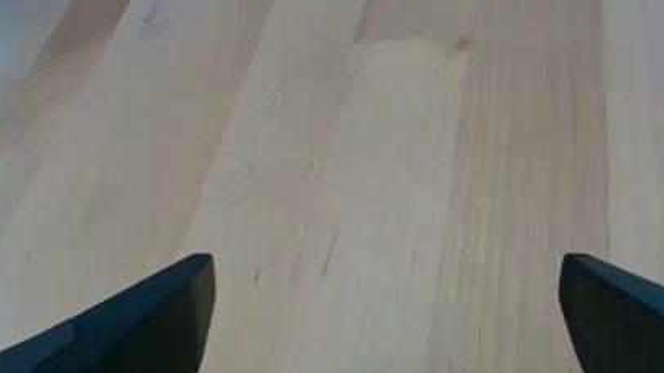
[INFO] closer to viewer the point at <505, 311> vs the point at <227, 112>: The point at <505, 311>
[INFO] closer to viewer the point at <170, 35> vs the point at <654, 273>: The point at <654, 273>
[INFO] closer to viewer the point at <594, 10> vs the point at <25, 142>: The point at <594, 10>
